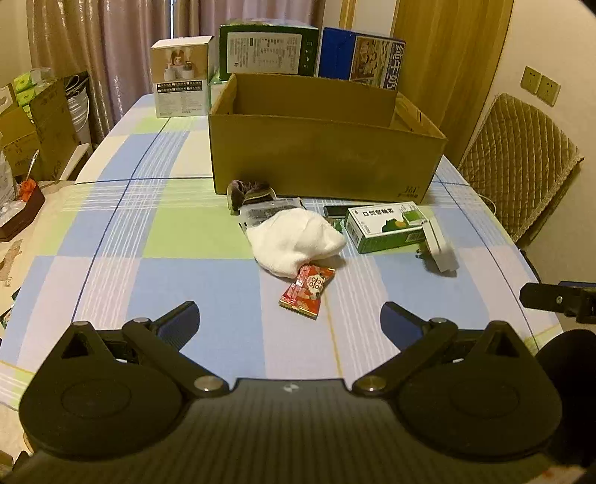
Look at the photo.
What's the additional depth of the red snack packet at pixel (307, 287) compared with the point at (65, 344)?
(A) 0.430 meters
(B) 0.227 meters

(B)

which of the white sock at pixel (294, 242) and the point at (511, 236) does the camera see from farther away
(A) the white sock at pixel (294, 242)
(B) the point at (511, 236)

(B)

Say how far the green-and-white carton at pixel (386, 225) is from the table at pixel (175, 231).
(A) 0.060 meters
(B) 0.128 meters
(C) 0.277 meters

(C)

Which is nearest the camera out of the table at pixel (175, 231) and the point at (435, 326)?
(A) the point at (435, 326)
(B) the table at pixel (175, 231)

(A)

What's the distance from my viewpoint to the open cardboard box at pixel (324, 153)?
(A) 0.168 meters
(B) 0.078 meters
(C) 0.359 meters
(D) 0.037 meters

(C)

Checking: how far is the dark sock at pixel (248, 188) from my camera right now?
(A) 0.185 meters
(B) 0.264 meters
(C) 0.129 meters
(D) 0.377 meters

(D)

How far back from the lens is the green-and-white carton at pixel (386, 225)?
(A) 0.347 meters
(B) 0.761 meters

(A)

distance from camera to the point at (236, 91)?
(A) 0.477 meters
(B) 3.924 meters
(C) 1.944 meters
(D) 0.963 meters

(A)

